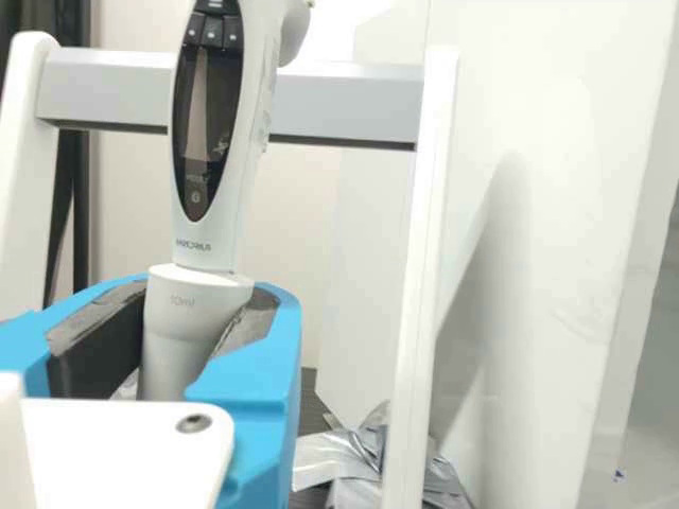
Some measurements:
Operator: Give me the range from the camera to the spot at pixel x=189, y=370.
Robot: Maybe 11.9 cm.
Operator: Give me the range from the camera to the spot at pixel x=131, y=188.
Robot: Maybe 113.0 cm.
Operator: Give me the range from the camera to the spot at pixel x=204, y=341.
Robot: Maybe 11.7 cm.
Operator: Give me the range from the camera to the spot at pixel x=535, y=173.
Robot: Maybe 29.5 cm.
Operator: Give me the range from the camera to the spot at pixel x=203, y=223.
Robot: Maybe 11.6 cm.
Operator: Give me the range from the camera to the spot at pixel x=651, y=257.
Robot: Maybe 25.4 cm.
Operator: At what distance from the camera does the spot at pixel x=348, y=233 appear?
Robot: Roughly 52.6 cm from the viewpoint.
